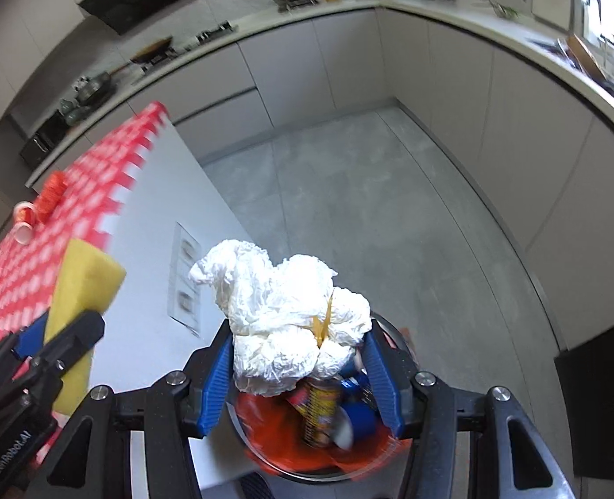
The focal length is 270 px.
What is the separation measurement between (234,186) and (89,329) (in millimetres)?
1612

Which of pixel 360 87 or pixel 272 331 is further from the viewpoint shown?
pixel 360 87

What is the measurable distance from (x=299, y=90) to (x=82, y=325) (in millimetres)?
1748

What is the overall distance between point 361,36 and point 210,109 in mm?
1044

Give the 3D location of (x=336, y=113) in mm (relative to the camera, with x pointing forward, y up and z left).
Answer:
(1695, 933, -205)

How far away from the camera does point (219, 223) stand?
0.67 meters

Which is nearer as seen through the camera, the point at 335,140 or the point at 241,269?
the point at 241,269

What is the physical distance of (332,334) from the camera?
104 mm

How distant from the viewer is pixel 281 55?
4.203ft

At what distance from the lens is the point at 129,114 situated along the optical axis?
1.31m

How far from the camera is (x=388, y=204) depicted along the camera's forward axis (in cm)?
126.6

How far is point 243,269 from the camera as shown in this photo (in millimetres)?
95

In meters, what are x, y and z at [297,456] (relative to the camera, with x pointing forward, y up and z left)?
(0.286, -0.274, 0.010)

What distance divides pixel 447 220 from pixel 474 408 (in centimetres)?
124.3

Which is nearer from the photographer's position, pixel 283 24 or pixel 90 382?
pixel 90 382

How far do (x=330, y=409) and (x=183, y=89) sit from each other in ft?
5.64

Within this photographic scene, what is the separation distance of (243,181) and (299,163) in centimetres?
36.3

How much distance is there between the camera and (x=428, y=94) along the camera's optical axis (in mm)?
1172

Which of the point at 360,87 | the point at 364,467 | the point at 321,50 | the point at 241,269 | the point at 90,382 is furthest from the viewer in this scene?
the point at 360,87

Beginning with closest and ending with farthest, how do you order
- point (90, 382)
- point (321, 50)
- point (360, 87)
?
point (90, 382), point (321, 50), point (360, 87)

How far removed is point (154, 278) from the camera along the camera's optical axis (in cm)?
35.1

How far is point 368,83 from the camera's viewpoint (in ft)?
4.99

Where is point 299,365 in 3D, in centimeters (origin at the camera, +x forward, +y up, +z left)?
(9.4, -4.3, 0.3)
